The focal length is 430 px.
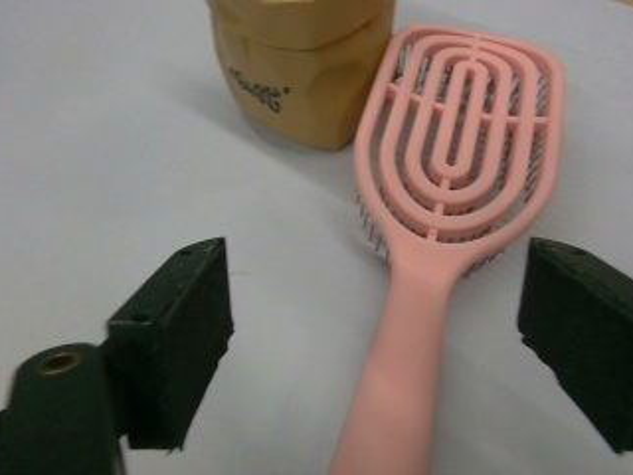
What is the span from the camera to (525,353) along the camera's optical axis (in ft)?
0.490

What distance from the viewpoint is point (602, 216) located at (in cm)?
17.0

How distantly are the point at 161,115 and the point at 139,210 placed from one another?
6.1 cm

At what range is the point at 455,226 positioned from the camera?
14.7 cm

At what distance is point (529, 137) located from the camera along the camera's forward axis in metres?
0.153

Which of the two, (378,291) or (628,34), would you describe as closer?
(378,291)

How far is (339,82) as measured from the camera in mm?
174

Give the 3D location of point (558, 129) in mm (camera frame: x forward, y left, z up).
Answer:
(151, -88, 39)

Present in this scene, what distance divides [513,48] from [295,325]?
5.66 inches

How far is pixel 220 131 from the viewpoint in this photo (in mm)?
224

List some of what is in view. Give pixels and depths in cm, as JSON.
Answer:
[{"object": "brush", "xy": [444, 198], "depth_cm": 15.1}, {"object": "bag", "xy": [301, 68], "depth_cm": 16.4}]

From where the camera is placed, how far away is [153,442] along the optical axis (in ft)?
0.231

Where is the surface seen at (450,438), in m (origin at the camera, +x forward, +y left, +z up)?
(0.140, -0.044, -0.067)

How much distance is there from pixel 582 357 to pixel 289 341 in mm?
107

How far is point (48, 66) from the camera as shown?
273mm

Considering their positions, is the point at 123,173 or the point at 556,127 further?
the point at 123,173

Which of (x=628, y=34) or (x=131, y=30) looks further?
(x=131, y=30)

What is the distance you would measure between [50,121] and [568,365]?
10.78 inches
